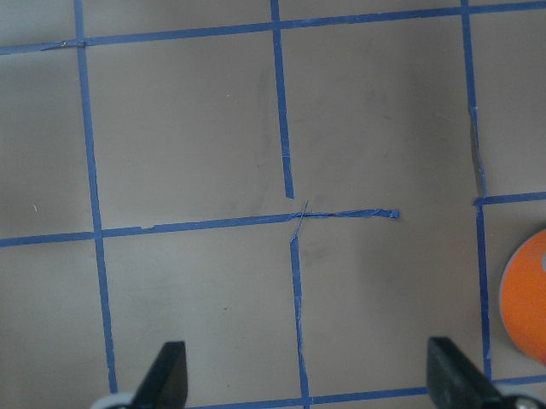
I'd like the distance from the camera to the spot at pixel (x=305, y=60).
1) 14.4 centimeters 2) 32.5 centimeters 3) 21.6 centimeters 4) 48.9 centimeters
4)

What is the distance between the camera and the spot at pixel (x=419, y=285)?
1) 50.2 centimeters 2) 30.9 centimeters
1)

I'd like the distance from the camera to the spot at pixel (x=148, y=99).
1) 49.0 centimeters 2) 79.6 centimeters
1)

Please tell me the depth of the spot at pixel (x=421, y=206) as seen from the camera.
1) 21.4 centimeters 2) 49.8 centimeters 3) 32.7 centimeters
2)

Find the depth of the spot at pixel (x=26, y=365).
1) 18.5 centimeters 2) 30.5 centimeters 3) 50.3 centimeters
3)

